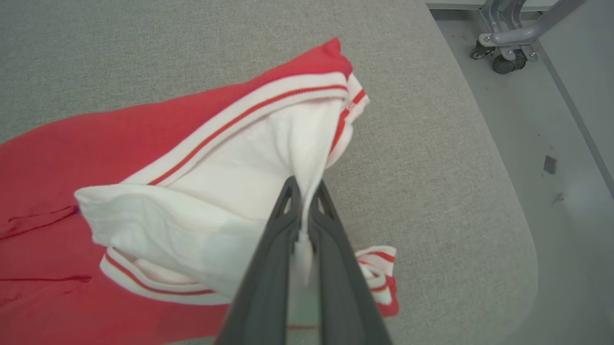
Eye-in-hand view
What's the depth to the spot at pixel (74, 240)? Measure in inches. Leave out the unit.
5.7

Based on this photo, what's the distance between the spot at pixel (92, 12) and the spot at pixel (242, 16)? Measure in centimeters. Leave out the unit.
14.6

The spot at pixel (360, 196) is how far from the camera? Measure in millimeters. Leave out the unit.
187

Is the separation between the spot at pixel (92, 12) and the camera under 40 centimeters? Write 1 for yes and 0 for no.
1

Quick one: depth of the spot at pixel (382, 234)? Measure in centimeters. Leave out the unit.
18.1

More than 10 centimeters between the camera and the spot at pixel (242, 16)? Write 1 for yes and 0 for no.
1

